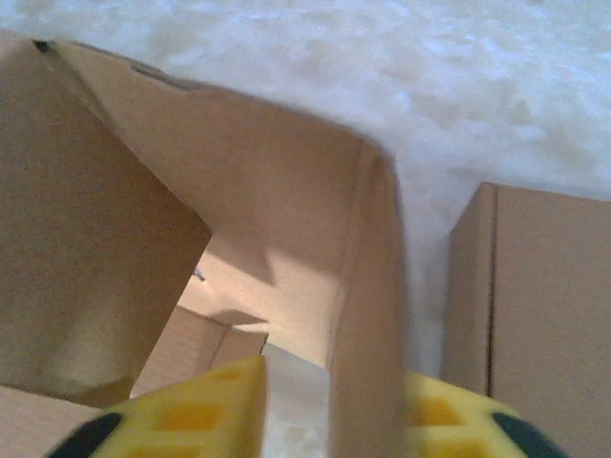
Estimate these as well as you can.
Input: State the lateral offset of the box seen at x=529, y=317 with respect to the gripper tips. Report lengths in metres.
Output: right: 0.080 m
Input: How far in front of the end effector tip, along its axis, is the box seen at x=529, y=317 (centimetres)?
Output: 3.9 cm
